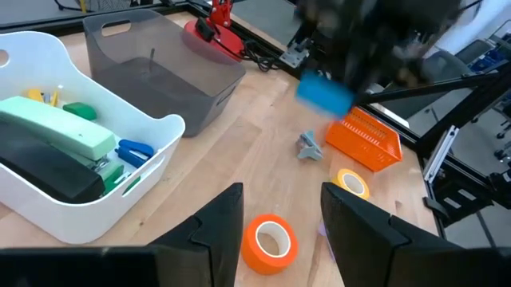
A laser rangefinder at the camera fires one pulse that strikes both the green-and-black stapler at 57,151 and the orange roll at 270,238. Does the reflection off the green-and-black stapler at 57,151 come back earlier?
yes
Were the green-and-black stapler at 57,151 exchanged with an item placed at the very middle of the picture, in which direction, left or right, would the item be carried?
left
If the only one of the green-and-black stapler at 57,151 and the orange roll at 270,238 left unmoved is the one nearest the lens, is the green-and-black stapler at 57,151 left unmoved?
yes
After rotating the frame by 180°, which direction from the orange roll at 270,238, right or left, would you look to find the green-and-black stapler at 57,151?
right
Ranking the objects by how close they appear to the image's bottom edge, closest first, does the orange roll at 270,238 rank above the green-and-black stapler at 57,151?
yes
